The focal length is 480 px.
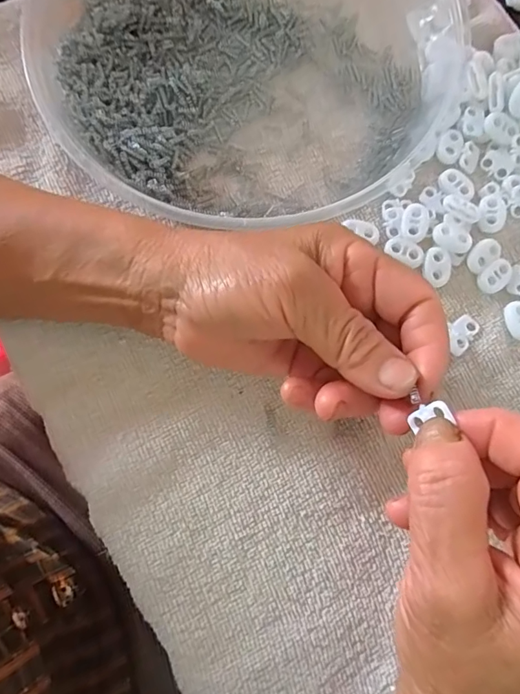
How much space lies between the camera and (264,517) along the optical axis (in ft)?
0.77

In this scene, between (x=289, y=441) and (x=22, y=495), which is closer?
(x=289, y=441)

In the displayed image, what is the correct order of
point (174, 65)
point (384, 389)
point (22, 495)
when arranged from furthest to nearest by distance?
point (22, 495), point (174, 65), point (384, 389)

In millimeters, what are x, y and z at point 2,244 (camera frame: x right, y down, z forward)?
(-109, -44, 207)

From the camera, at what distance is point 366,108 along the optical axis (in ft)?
0.93

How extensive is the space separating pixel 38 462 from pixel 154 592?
235mm

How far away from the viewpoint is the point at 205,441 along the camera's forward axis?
24.1cm

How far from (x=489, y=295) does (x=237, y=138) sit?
17.0cm

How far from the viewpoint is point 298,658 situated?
0.22 metres

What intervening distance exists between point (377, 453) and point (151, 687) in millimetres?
289

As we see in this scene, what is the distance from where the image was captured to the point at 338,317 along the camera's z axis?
0.17 m

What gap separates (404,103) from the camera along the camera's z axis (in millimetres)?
282

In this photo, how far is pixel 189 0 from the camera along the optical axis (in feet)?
0.95

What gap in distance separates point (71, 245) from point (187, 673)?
198 millimetres

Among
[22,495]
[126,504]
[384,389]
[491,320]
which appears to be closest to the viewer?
[384,389]

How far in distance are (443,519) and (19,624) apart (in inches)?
9.01

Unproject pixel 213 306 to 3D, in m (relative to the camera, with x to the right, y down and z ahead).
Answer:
(-0.018, -0.016, 0.186)

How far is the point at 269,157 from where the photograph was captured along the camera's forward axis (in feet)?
0.91

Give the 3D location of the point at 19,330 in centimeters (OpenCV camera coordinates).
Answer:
(-12.6, -0.9, 25.5)

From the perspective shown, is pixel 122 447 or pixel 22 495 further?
pixel 22 495

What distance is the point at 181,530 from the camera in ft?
0.76

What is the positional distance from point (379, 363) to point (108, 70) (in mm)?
229

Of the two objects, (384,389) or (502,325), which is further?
(502,325)
